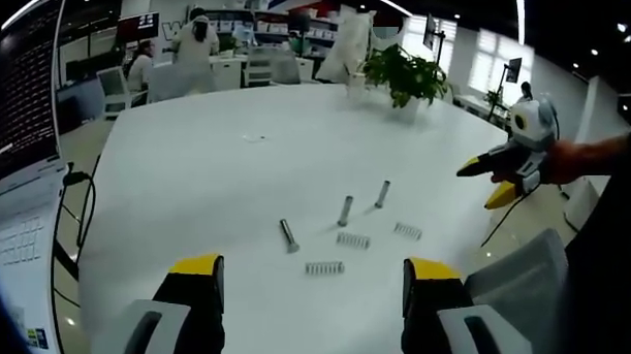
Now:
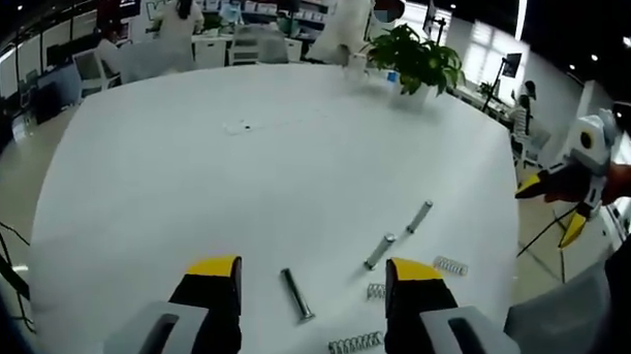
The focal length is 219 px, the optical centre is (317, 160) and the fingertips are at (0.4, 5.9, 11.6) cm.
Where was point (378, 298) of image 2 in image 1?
[346, 242]
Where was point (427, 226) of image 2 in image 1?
[395, 204]
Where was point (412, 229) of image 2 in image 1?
[380, 205]
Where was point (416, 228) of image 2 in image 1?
[383, 203]
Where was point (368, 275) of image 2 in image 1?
[340, 229]
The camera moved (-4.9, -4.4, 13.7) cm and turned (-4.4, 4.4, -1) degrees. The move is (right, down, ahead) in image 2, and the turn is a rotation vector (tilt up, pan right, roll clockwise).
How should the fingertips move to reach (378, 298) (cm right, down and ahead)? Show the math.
Match in image 1: (346, 242)
Lens distortion: too large to triangulate
Depth ≈ 19.6 cm
Right of the camera ≈ 6.6 cm
Down from the camera ≈ 15.0 cm
From the fingertips = (right, down, depth) − fingertips = (6.6, 15.0, 19.6) − (0.4, 5.9, 11.6) = (6.2, 9.1, 8.0) cm
Between the fingers? no
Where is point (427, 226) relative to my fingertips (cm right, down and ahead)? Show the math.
Match in image 1: (395, 204)
Lens distortion: too large to triangulate
Depth ≈ 29.9 cm
Right of the camera ≈ 17.0 cm
Down from the camera ≈ 10.3 cm
From the fingertips = (right, down, depth) − fingertips = (17.0, 10.3, 29.9) − (0.4, 5.9, 11.6) = (16.6, 4.4, 18.3) cm
Between the fingers? no
